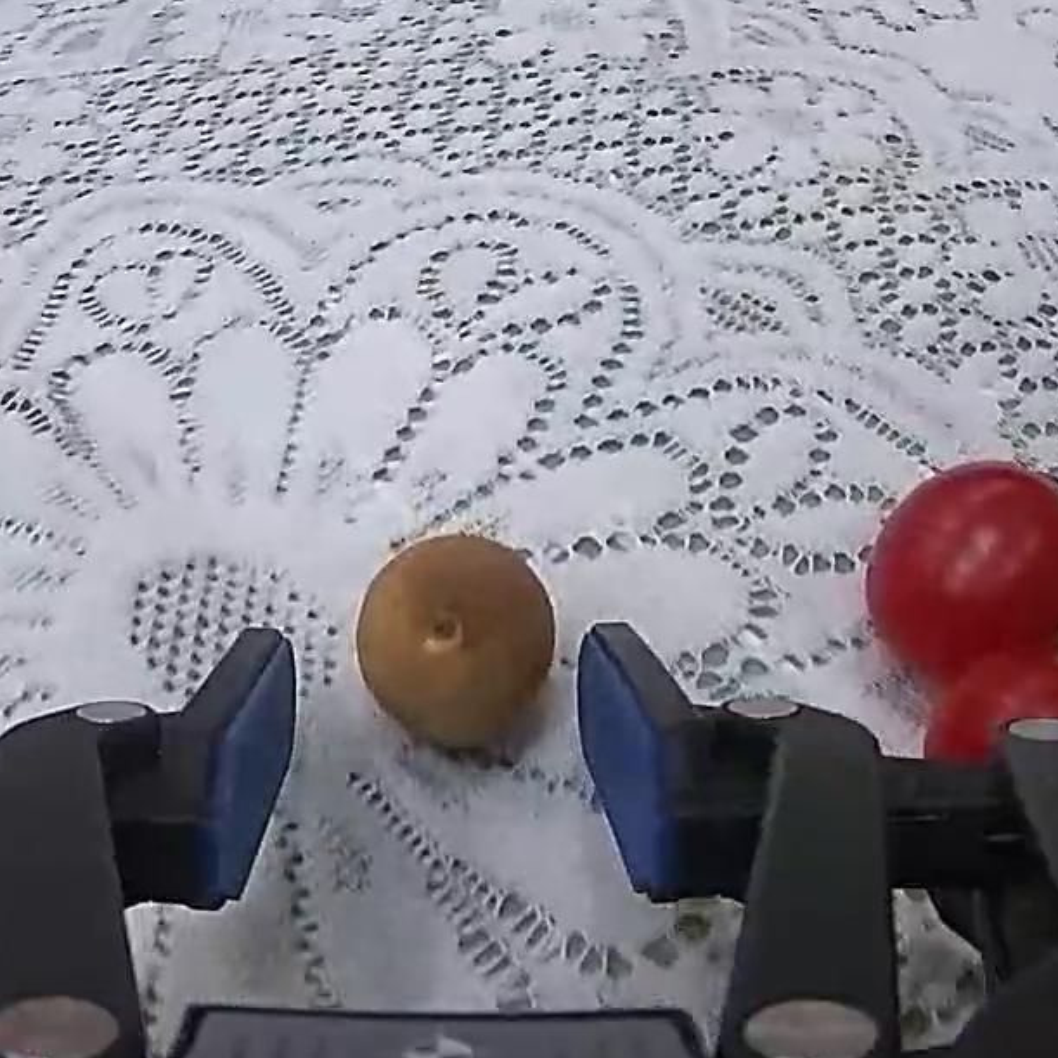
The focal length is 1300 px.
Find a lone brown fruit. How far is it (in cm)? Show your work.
Position in the image: (458, 641)
Edges: (416, 744), (491, 539)
Size in the image = √((491 − 416)² + (744 − 539)²) = 218 px
Physical size ≈ 2.8 cm
Depth = focal length × physical size ÷ size in the image = 1300 × 2.8 ÷ 218 = 16.7 cm
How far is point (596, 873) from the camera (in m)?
0.154
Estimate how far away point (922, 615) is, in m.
0.160
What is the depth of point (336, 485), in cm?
21.1
